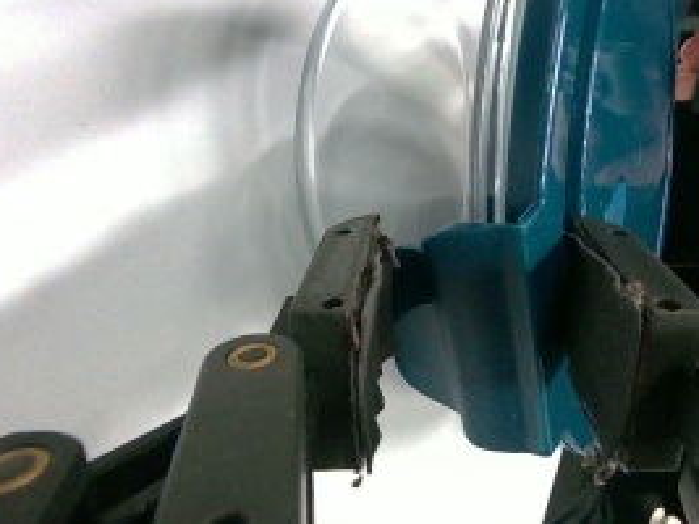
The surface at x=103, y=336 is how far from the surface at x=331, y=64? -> 4.3 inches
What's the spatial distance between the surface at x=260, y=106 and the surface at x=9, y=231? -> 3.1 inches
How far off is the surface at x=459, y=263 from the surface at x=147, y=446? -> 2.0 inches
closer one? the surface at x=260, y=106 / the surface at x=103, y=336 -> the surface at x=103, y=336
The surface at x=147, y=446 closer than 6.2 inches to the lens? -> yes
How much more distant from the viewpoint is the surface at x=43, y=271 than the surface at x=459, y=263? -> 1.4 inches
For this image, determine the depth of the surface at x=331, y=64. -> 7.4 inches
